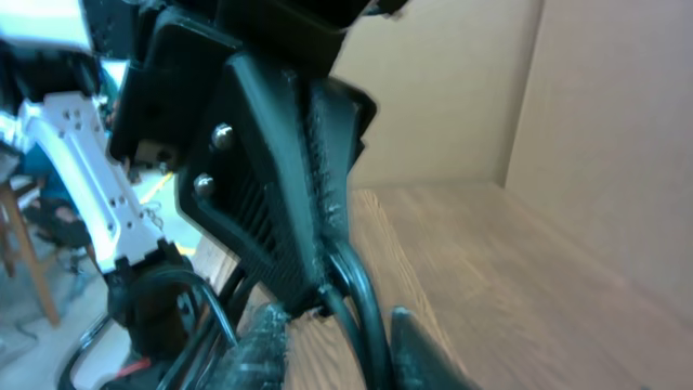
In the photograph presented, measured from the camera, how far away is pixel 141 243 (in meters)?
0.396

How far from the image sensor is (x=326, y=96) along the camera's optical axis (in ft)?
0.402

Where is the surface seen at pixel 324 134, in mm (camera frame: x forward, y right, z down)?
(111, -6, -18)

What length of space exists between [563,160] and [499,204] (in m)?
0.190

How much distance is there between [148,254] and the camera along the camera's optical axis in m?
0.404

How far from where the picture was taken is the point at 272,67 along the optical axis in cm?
11.4

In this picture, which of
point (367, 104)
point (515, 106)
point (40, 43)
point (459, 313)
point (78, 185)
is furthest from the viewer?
point (515, 106)

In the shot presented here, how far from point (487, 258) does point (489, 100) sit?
510 millimetres

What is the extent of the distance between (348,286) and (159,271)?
1.280ft

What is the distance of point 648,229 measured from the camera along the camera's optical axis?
0.596 m

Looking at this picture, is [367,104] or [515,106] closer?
[367,104]

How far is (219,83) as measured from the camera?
114 mm

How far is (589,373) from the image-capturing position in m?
0.451

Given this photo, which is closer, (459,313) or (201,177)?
(201,177)

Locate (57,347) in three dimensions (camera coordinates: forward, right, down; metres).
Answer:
(1.529, -1.255, 0.677)

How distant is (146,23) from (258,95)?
0.142ft

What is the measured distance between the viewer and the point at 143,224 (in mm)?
401
